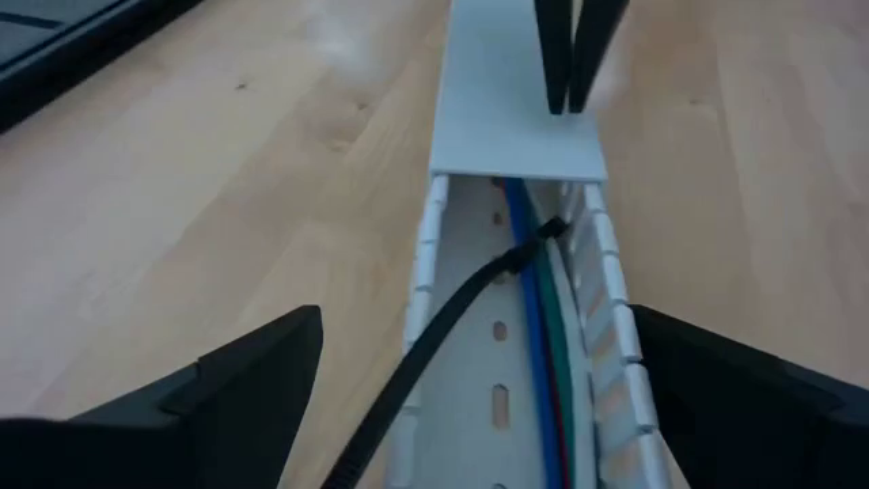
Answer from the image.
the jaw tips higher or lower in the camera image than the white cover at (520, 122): Lower.
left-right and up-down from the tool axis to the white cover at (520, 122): Right 1 centimeter, up 5 centimeters.
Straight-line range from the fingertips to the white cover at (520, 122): 6 centimeters.
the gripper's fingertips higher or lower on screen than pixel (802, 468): Higher.
